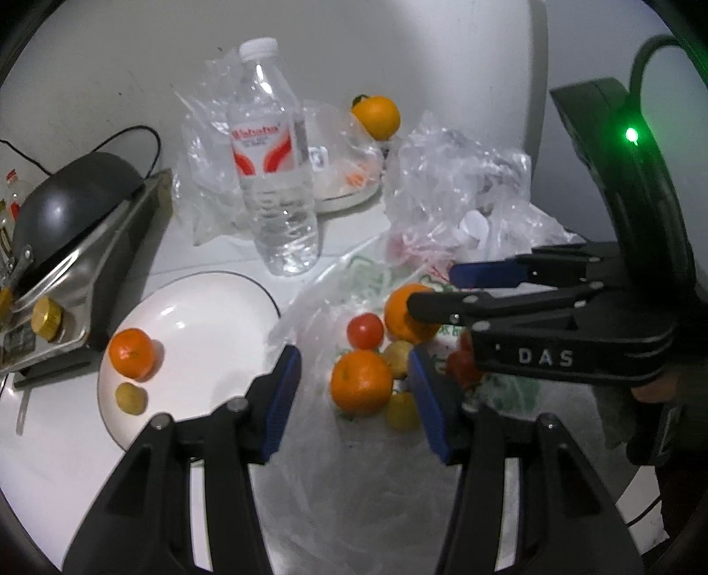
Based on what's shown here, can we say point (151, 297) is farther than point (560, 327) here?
Yes

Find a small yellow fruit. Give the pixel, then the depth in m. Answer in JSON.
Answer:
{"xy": [131, 398], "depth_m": 0.139}

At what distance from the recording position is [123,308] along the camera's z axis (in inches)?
9.64

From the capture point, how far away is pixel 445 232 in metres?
0.218

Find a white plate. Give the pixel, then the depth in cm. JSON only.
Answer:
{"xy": [203, 327], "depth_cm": 21.3}

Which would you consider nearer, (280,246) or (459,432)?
(459,432)

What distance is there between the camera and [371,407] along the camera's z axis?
14.9 cm

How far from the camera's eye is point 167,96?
1.103 feet

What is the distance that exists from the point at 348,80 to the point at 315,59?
86mm

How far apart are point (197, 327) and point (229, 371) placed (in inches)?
2.43

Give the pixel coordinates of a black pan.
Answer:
(71,198)

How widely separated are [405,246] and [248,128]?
0.161m

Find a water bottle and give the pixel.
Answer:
[274, 176]

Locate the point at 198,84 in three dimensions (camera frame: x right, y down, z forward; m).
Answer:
(-0.296, -0.389, 0.349)

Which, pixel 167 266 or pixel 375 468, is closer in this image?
pixel 375 468

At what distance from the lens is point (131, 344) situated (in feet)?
0.510

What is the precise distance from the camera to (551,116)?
1.206 ft

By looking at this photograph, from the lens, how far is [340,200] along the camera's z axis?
0.327 metres

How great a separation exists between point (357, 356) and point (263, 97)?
0.657ft

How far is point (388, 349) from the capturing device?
17.9 centimetres

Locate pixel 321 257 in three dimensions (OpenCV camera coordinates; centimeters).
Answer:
(-3.3, -3.1, 29.3)
